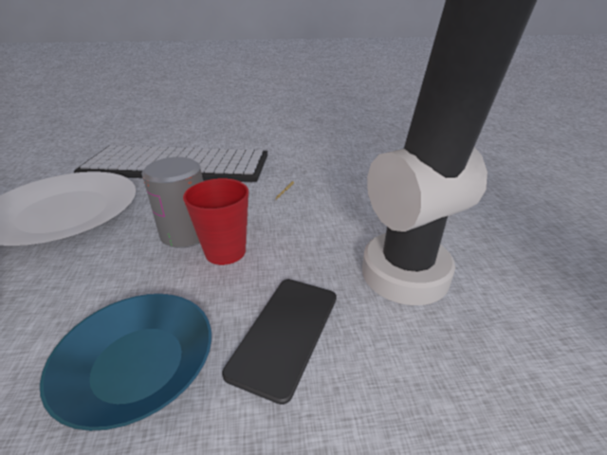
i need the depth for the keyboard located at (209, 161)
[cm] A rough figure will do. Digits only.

71

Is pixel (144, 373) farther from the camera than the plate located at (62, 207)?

Nope.

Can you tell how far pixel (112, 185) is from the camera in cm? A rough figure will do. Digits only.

64

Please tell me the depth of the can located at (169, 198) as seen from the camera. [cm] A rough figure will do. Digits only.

45

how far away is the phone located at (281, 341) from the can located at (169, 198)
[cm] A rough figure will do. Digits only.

23

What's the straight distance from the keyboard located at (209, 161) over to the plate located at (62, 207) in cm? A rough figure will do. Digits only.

26

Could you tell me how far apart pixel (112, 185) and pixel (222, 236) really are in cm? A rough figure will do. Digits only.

32

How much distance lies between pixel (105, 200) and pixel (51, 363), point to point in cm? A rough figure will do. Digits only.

35

